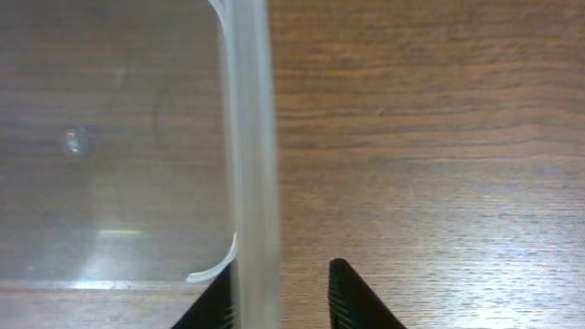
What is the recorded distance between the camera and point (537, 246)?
172 millimetres

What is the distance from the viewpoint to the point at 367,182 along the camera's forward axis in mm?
167

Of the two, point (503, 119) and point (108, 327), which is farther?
point (108, 327)

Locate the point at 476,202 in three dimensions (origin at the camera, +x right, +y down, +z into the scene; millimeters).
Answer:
(91, 19, 168)

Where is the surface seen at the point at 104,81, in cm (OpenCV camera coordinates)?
(-8.7, -3.9, 15.6)

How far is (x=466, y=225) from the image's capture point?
6.72 inches

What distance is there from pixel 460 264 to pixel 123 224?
175 millimetres

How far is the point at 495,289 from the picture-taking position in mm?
179

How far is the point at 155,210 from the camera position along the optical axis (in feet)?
0.561

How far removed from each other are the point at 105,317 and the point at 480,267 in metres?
0.203

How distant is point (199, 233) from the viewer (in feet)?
0.569

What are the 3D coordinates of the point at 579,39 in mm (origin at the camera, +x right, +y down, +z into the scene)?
(126, -55, 148)

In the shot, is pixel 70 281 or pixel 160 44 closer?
pixel 160 44

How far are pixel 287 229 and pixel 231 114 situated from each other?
0.064 metres

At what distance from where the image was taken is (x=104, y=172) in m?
0.167

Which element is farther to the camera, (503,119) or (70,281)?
(70,281)

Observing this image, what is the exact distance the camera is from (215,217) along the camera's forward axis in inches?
6.74

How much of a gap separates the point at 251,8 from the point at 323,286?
0.142 meters

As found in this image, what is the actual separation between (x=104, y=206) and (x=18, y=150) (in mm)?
49

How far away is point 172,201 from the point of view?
170mm

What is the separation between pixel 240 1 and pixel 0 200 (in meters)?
0.157
